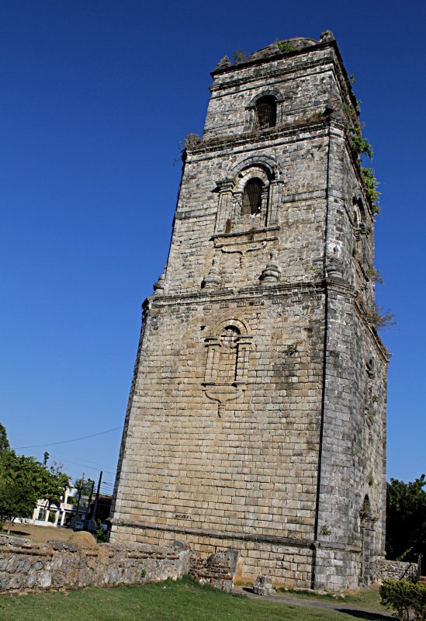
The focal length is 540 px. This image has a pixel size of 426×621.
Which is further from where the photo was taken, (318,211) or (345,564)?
(318,211)

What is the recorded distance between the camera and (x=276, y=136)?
17953mm

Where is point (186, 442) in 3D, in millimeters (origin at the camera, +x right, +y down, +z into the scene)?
(-708, 3529, 14445)

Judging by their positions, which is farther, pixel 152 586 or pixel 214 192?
pixel 214 192

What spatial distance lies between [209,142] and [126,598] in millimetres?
15188

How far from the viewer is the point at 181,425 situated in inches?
579

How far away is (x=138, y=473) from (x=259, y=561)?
4094mm

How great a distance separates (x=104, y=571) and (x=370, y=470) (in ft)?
31.7

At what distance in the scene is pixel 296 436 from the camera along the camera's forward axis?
13281mm

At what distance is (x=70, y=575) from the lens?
809 cm

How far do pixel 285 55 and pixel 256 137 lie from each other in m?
3.94

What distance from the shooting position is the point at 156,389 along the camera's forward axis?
1558 cm

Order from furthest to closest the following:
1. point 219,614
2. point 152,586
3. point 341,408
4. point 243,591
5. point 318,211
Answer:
point 318,211 > point 341,408 > point 243,591 > point 152,586 > point 219,614

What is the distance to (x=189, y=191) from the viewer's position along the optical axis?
18.7 m

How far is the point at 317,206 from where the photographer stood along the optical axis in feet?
53.4

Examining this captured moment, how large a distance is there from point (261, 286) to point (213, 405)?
3.67 m

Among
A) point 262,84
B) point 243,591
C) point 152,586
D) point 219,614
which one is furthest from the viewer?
point 262,84

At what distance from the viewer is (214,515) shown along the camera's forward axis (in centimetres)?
1333

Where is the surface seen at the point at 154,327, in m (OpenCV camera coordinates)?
(-1.81, 0.51, 16.53)

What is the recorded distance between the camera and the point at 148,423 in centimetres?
1520

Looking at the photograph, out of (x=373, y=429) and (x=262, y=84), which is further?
(x=262, y=84)

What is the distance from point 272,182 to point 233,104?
4.69 m

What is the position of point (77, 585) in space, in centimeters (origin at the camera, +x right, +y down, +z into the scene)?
(-207, 419, 820)
